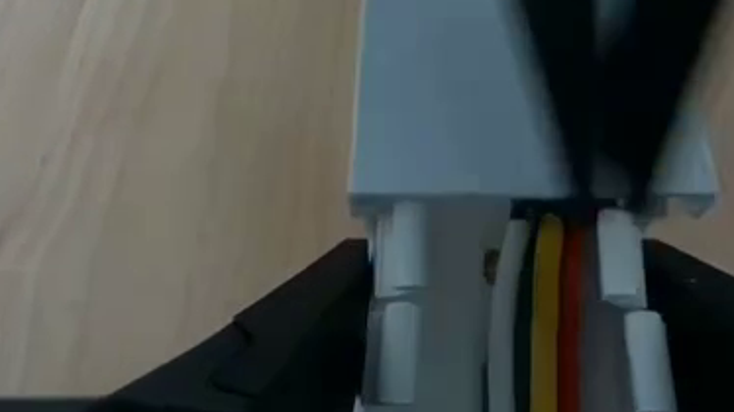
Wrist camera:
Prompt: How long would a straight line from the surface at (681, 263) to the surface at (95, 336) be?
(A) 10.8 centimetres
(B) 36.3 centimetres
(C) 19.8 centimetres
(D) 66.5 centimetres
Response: A

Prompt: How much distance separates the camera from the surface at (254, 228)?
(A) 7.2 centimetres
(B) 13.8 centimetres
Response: B

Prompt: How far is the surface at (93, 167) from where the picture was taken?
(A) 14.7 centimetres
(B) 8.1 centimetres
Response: A

